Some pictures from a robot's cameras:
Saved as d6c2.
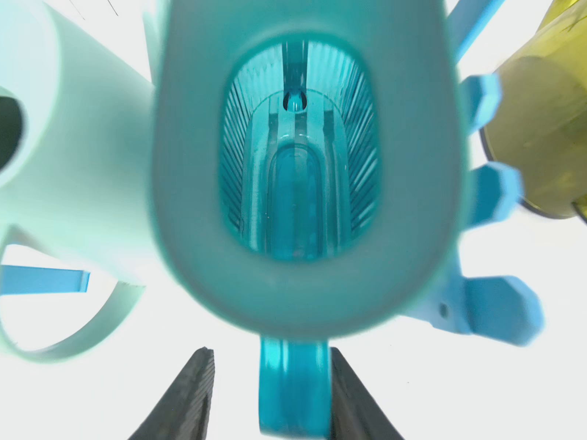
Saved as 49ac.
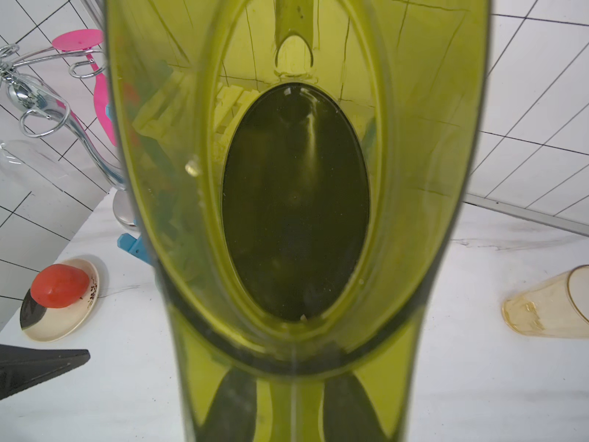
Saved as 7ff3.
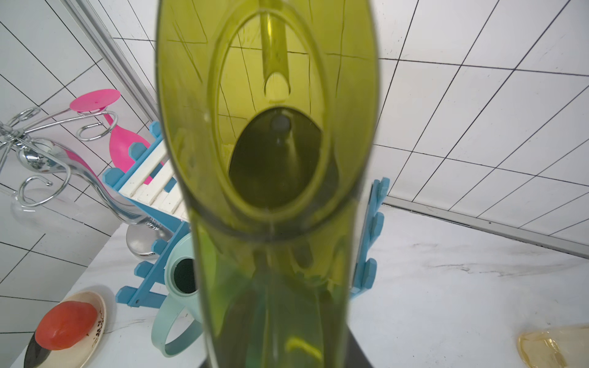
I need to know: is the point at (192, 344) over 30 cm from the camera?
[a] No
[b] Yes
[b] Yes
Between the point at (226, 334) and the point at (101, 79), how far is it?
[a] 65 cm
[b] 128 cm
[a] 65 cm
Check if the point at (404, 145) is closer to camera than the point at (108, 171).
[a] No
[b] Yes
[a] No
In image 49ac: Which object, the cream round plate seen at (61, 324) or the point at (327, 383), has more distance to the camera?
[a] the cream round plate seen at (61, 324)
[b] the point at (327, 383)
[a] the cream round plate seen at (61, 324)
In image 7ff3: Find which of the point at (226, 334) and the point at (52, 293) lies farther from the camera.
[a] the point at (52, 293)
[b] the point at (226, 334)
[a] the point at (52, 293)
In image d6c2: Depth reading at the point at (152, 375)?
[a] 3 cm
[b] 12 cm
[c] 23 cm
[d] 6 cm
[c] 23 cm
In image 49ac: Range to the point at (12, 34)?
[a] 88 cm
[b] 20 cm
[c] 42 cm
[c] 42 cm
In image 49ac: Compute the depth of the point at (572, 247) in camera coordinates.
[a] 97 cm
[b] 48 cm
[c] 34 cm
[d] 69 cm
[b] 48 cm
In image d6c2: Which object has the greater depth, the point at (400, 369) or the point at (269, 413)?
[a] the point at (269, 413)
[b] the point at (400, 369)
[b] the point at (400, 369)
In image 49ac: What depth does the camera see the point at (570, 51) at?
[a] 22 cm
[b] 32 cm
[b] 32 cm
